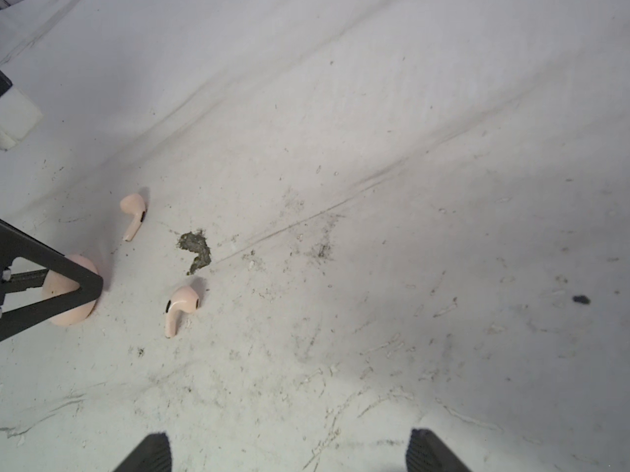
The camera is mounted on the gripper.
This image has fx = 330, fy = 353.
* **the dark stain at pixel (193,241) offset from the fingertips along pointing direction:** 138 millimetres
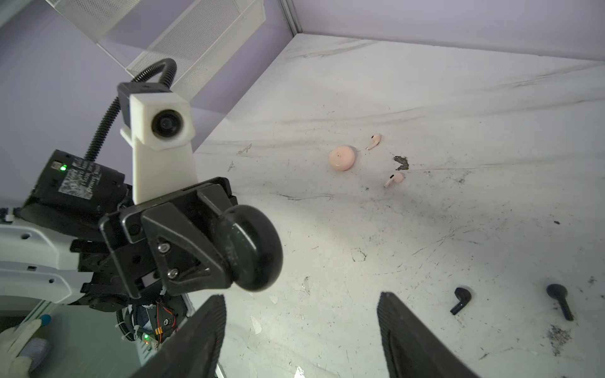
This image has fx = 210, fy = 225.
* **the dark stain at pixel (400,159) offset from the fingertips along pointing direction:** 294 millimetres
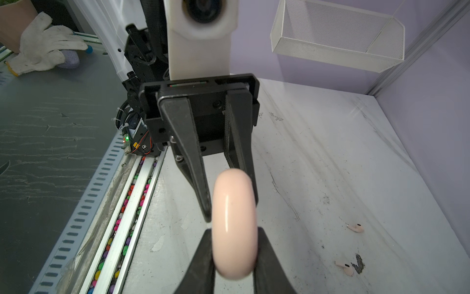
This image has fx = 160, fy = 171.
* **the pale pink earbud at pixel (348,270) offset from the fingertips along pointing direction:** 122 millimetres
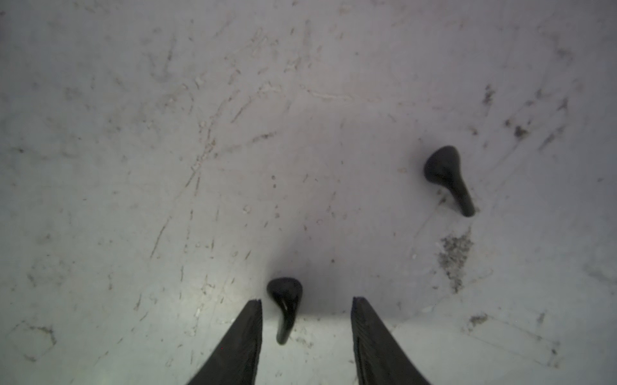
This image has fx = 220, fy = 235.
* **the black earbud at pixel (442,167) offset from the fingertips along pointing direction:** 23 millimetres
